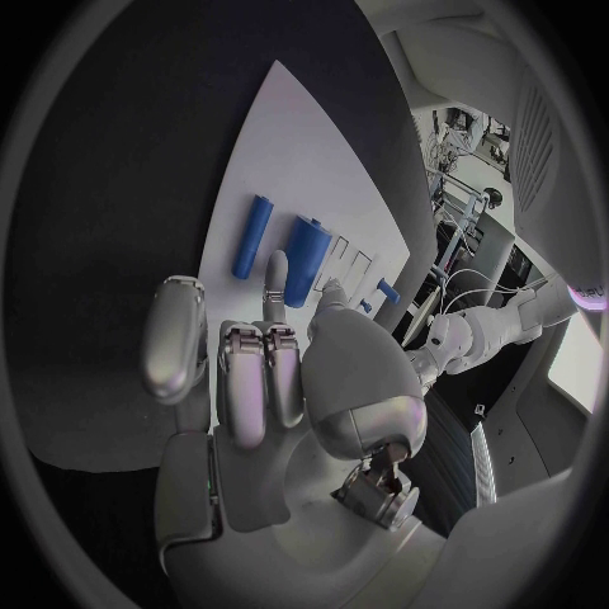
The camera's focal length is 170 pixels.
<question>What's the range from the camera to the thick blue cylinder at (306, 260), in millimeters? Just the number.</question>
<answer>132</answer>
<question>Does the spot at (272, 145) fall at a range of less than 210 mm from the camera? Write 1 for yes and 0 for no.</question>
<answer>1</answer>
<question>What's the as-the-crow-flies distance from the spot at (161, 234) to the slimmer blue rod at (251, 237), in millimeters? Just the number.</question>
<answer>65</answer>
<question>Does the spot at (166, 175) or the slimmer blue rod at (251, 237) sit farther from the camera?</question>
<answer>slimmer blue rod at (251, 237)</answer>
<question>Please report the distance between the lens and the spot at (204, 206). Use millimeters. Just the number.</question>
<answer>99</answer>
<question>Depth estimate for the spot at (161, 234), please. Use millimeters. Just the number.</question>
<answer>89</answer>
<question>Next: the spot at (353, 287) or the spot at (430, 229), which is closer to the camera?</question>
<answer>spot at (353, 287)</answer>
